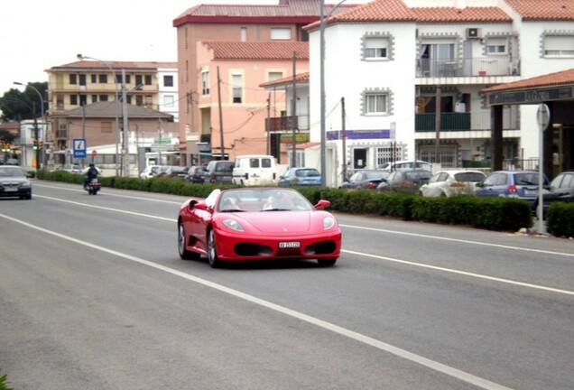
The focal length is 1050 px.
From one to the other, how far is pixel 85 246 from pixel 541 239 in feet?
31.7

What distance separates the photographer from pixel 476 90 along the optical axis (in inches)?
2501

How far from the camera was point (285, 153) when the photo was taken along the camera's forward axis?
7806cm

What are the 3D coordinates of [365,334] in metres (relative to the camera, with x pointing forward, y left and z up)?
(9.74, -0.73, -1.30)

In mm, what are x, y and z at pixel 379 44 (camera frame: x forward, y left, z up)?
(61906, -5471, 8886)

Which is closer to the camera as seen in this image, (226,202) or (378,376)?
(378,376)

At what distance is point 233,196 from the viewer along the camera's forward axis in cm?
1703

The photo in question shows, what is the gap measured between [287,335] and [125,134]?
56.7m

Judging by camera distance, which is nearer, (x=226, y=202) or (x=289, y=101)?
(x=226, y=202)

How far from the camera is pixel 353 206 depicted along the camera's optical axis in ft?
113

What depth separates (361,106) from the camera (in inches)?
2427

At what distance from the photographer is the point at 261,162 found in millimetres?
56469

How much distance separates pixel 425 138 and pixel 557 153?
17074 mm

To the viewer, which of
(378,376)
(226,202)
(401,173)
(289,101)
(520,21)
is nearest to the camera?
(378,376)

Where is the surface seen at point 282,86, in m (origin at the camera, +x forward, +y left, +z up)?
(76.81, 0.30, 7.98)

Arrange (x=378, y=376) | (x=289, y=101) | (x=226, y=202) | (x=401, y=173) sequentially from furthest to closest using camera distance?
(x=289, y=101), (x=401, y=173), (x=226, y=202), (x=378, y=376)

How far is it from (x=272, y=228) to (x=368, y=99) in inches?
1848

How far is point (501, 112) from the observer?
41062mm

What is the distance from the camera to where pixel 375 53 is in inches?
2442

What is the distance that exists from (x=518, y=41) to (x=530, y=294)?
2038 inches

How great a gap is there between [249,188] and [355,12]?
4574 cm

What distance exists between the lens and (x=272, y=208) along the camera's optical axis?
54.9 ft

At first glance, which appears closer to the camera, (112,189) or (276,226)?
(276,226)
